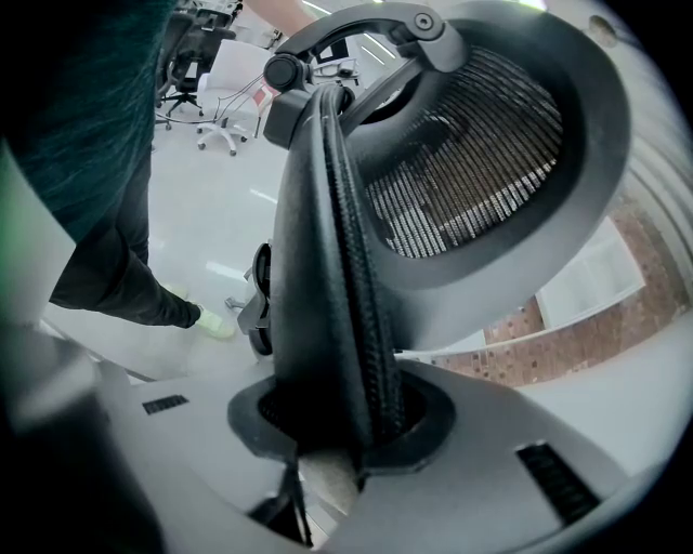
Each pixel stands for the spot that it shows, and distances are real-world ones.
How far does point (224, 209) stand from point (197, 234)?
276 mm

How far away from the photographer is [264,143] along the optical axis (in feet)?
4.643

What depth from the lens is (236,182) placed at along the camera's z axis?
1085mm

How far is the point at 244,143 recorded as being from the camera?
1.246 meters

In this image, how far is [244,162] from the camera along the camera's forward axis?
46.56 inches

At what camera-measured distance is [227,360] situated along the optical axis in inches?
28.19

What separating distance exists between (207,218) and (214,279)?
1.470 ft

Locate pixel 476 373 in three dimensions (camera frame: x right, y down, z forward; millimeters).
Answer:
(968, 746, 903)

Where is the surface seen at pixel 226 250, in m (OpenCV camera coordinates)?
(-0.770, -0.149, 0.906)

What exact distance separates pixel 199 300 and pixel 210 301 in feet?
0.207

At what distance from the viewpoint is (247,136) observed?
1294 mm

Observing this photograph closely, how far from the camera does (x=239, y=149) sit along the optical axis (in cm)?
119.1

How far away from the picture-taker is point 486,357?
0.889m

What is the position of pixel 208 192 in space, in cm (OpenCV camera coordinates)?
(-102.4, -60.7, 91.7)

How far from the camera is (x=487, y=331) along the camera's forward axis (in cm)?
95.7
